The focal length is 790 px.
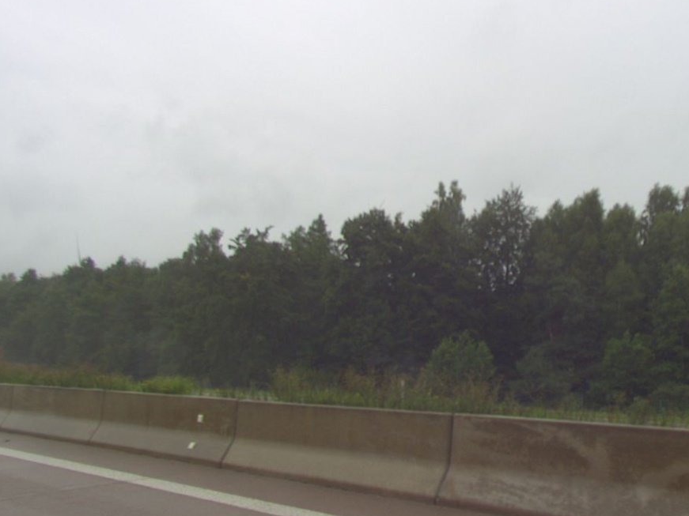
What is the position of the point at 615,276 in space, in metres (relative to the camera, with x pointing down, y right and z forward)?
(1.45, 24.11, 68.01)

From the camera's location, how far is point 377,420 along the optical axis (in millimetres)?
7940

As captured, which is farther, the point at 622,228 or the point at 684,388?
the point at 622,228

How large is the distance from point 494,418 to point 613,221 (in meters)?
72.0

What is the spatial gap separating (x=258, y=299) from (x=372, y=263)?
12226 millimetres

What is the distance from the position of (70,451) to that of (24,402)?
2750mm

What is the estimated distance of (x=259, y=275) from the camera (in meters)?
81.7

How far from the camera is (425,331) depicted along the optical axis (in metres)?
74.4

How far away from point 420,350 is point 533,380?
15958 mm

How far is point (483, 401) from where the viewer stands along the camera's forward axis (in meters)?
7.28

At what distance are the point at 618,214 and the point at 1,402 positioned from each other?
67890 millimetres

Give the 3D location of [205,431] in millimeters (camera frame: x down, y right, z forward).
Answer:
(2149, -1735, 10190)

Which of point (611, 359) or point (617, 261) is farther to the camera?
point (617, 261)

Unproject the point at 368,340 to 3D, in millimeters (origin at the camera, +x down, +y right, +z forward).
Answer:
(7507, 2313, 73556)

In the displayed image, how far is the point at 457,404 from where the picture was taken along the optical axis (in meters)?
7.83

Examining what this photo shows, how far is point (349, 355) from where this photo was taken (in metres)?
75.9

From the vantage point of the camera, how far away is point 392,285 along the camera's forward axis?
76.6 metres

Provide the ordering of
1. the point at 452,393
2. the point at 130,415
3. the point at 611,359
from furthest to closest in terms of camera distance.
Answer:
the point at 611,359
the point at 130,415
the point at 452,393

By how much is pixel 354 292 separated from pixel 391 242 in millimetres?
5987

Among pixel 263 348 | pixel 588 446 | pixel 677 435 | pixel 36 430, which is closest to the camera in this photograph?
pixel 677 435

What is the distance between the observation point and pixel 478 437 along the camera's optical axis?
690 centimetres

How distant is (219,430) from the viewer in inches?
391

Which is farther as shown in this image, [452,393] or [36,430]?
[36,430]
